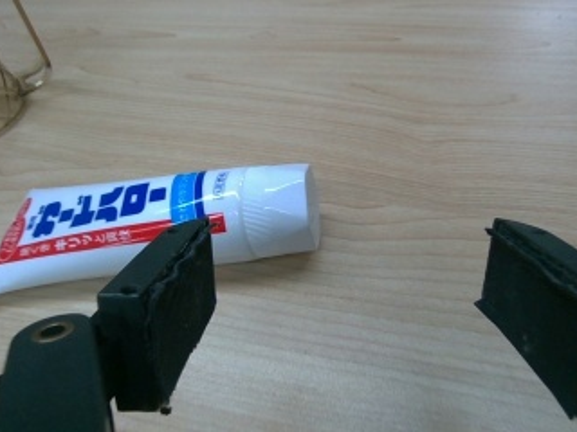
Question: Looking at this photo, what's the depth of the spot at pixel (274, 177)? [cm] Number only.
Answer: 15.5

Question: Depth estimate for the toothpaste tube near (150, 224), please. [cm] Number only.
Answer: 16.0

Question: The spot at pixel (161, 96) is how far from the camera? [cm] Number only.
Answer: 26.8

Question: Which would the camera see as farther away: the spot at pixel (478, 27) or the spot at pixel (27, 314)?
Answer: spot at pixel (478, 27)

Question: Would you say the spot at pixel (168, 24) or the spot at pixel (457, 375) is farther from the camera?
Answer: spot at pixel (168, 24)

